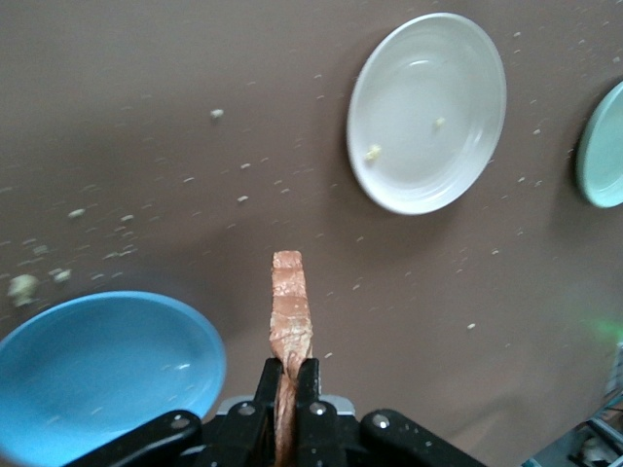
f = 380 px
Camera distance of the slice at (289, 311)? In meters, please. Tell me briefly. About 0.169 m.
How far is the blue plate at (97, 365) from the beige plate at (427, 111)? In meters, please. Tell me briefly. Best guess: 0.419 m.
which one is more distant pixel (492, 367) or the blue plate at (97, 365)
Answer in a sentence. Pixel (492, 367) is further away.
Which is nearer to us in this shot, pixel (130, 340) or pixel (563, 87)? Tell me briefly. Should be pixel (130, 340).
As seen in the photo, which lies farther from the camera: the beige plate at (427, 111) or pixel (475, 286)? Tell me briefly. Pixel (475, 286), by depth.
